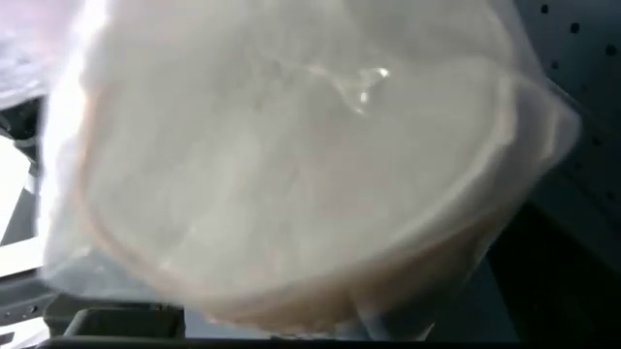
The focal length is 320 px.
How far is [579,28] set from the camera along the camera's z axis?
0.183 m

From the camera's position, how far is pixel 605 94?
178 millimetres

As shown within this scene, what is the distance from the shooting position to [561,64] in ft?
0.653

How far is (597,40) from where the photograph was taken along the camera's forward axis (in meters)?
0.175

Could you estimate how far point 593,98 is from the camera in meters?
0.185

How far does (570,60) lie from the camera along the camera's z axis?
19.3 cm
